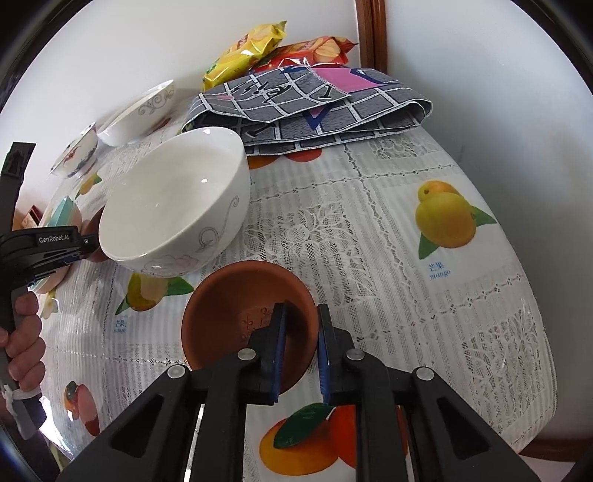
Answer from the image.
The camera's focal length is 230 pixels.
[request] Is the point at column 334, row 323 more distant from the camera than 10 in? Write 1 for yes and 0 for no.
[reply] 0
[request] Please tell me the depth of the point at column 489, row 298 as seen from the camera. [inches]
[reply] 4.5
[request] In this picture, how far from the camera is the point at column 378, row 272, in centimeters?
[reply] 13.7
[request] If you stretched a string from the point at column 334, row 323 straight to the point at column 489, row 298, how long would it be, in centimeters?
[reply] 10.9
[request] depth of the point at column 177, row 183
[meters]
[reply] 0.164
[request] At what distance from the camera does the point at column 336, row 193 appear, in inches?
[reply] 6.8
